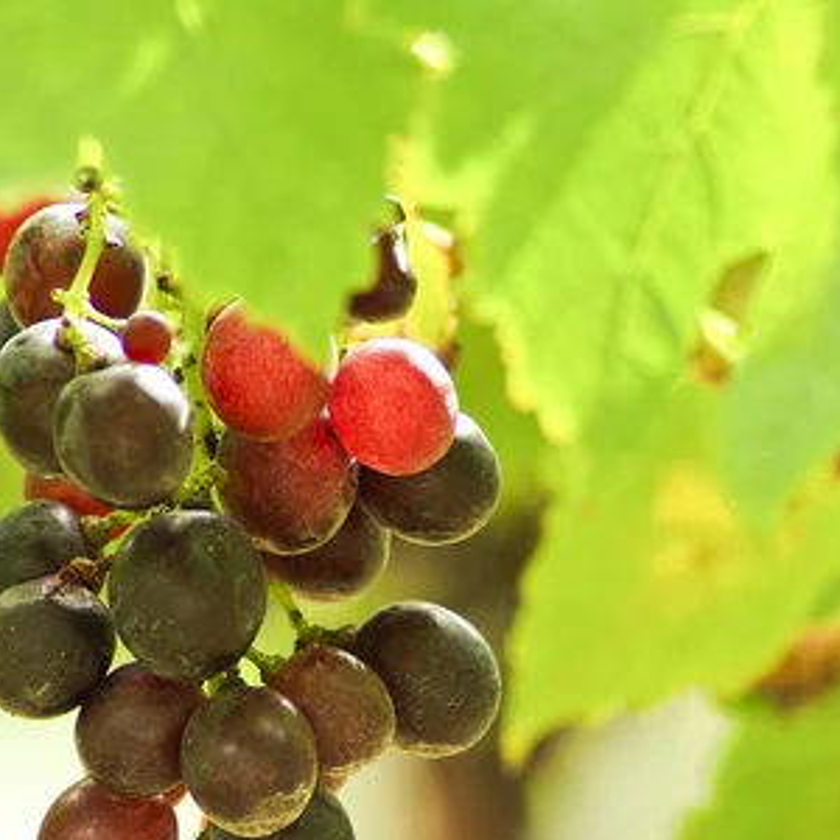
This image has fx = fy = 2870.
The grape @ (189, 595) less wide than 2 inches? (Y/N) Y
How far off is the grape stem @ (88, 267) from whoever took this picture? 14.0 inches
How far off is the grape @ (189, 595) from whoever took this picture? 13.6 inches
